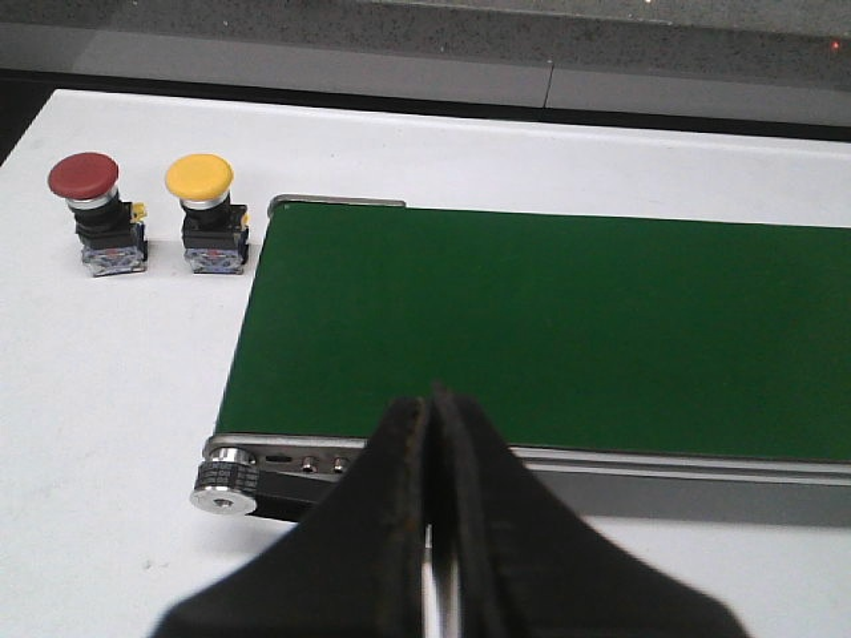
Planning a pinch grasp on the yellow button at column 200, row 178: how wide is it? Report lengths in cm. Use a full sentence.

The true width of the yellow button at column 200, row 178 is 3.7 cm.

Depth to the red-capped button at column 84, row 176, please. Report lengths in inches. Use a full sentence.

From the lens, the red-capped button at column 84, row 176 is about 14.8 in away.

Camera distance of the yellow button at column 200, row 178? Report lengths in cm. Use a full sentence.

The yellow button at column 200, row 178 has a depth from the camera of 38.1 cm.

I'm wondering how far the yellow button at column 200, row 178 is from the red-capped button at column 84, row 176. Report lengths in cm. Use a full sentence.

Measured in 3D, the distance from the red-capped button at column 84, row 176 to the yellow button at column 200, row 178 is 6.4 cm.

